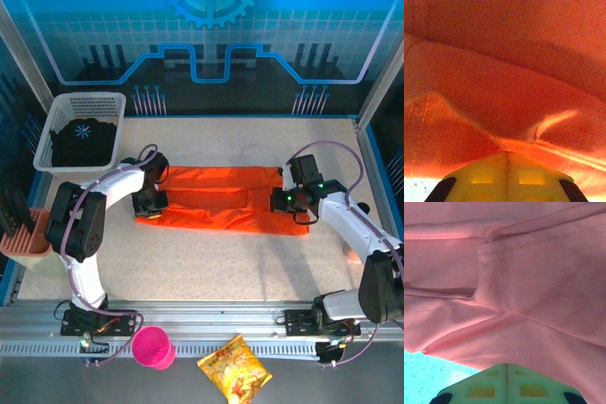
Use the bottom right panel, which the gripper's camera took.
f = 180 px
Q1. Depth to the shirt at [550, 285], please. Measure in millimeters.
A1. 189 millimeters.

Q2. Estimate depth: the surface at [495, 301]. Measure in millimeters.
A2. 194 millimeters.

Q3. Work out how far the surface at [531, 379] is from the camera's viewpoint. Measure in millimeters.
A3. 72 millimeters.

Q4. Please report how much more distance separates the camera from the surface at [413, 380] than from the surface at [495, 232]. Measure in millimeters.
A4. 42 millimeters.

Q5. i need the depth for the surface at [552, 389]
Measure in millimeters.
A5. 64 millimeters.

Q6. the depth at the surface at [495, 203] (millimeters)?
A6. 210 millimeters.

